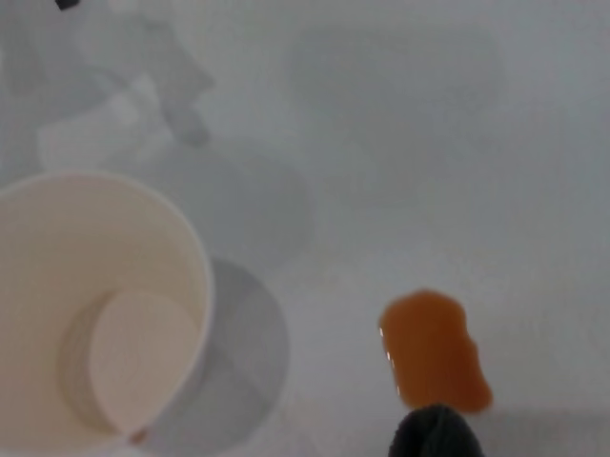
pixel (454, 304) camera distance = 256mm.
nearer item, pixel (437, 306) vs pixel (471, 101) = Pixel (437, 306).
pixel (213, 403) depth value = 230mm.
d_depth(pixel (203, 310), pixel (7, 213)) = 65mm.
depth reading for pixel (508, 149) = 289mm.
distance pixel (454, 304) to pixel (508, 149) = 88mm.
pixel (203, 310) → pixel (7, 213) length = 89mm.
